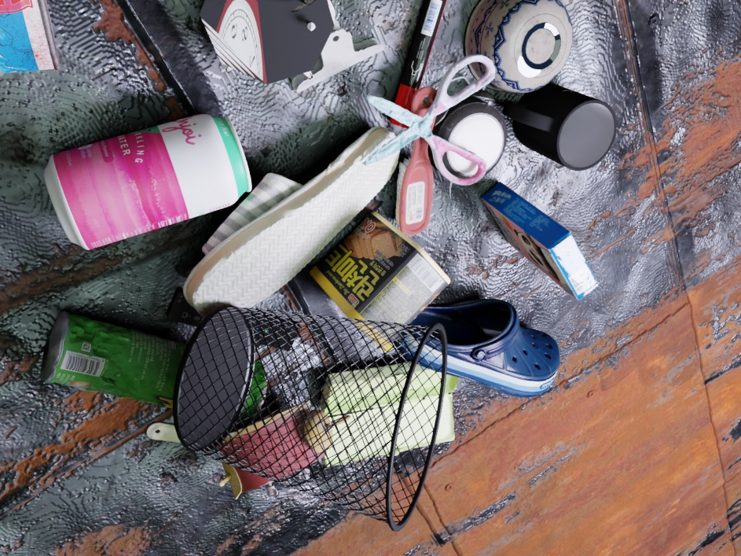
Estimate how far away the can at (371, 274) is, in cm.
77.7
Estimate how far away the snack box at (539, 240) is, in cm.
82.4
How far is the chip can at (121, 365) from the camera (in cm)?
75.3
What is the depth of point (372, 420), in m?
0.899
